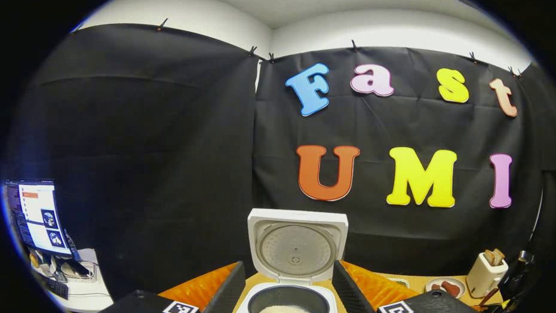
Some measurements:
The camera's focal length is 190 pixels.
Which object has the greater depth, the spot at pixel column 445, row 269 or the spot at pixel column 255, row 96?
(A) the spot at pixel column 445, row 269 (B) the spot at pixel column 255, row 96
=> B
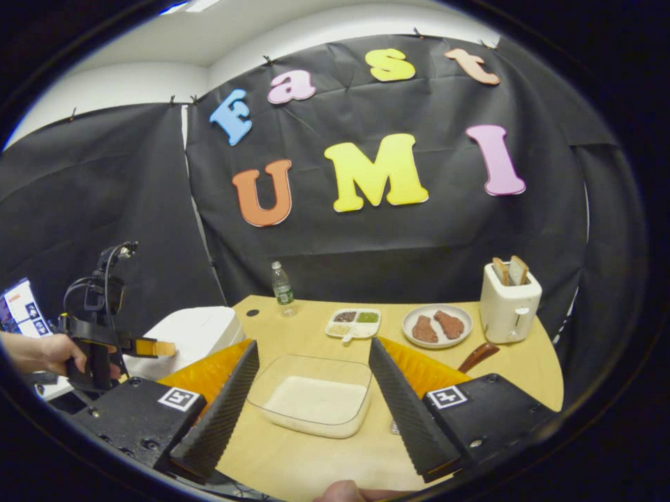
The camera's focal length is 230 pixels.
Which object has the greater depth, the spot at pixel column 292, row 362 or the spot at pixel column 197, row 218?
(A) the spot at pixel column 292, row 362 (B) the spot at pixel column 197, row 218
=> B
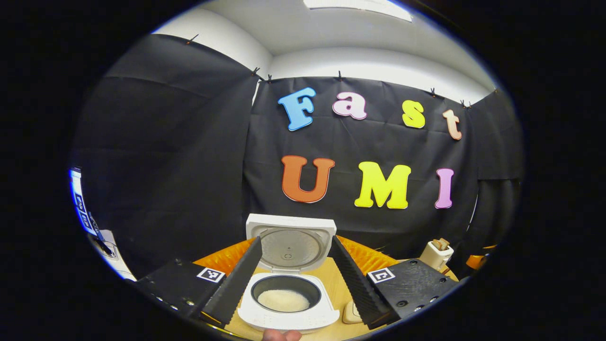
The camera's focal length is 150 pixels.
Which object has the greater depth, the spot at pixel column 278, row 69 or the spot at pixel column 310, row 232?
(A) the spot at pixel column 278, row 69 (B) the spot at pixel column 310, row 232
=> A
